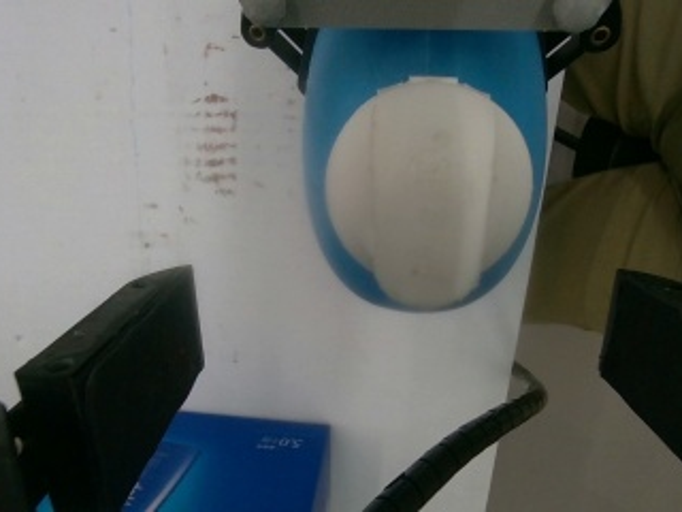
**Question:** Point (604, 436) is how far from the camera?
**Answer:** 1005 mm.

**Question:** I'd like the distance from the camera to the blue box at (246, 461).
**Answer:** 342 mm.

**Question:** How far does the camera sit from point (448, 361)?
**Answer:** 364 mm.

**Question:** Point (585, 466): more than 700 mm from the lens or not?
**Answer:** Yes.

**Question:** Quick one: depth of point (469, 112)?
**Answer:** 68 mm.

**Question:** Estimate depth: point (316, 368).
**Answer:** 377 mm.

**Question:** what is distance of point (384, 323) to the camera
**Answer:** 361 mm.

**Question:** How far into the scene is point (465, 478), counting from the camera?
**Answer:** 387 mm.

